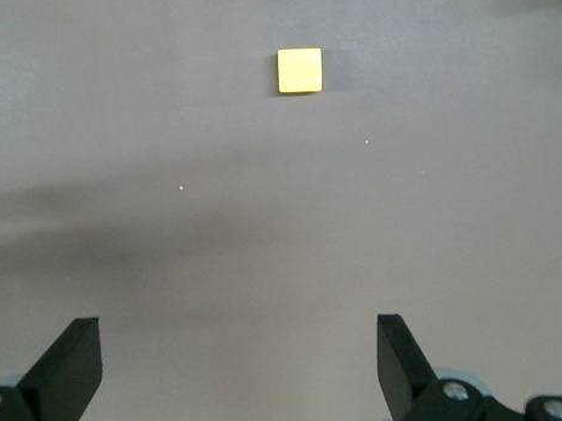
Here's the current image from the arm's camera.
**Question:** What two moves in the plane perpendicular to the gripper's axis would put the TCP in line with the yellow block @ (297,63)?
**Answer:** Right by 4.7 centimetres, up by 11.9 centimetres.

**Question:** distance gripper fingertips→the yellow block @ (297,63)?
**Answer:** 41.7 centimetres.

